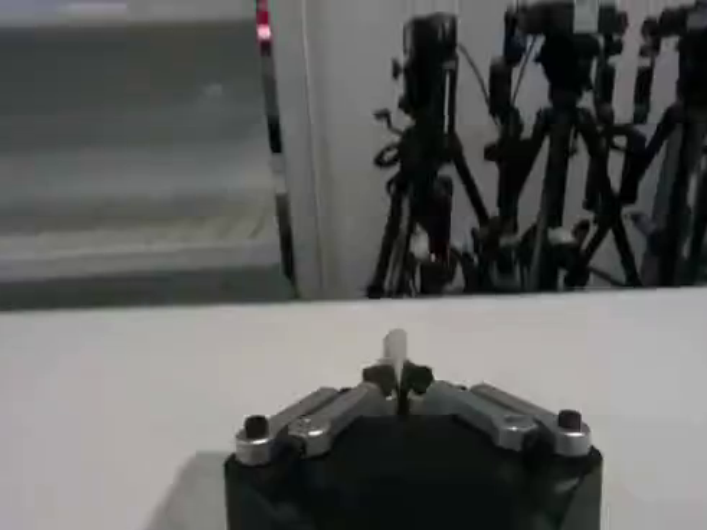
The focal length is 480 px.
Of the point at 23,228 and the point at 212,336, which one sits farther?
the point at 23,228

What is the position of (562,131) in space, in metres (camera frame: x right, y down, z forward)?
(0.382, -0.243, 0.849)

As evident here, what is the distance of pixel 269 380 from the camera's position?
305 mm

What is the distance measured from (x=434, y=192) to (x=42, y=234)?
2.386 feet

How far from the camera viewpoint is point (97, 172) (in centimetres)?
111.8

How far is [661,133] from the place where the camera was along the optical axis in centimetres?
92.2

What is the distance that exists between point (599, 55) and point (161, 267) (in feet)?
2.799

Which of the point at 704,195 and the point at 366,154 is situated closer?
the point at 704,195

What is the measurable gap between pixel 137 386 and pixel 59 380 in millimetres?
59

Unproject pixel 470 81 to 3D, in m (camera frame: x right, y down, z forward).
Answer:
(0.298, -0.466, 1.202)

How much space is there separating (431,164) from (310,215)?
50.2 centimetres

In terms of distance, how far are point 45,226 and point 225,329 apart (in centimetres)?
77.8

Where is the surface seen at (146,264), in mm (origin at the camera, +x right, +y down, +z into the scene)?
(-330, -1, 784)

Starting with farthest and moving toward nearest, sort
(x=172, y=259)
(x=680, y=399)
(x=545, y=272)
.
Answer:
(x=545, y=272), (x=172, y=259), (x=680, y=399)

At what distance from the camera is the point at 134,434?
267 millimetres

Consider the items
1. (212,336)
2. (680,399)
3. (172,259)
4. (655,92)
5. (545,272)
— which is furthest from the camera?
(655,92)

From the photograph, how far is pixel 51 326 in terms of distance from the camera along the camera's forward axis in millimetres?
401

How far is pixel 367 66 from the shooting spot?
1.192m

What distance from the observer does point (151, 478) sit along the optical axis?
9.25 inches

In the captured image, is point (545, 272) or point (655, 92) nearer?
point (545, 272)

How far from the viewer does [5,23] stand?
701mm

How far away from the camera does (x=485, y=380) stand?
0.937 ft

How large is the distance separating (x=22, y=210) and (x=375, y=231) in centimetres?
80.9
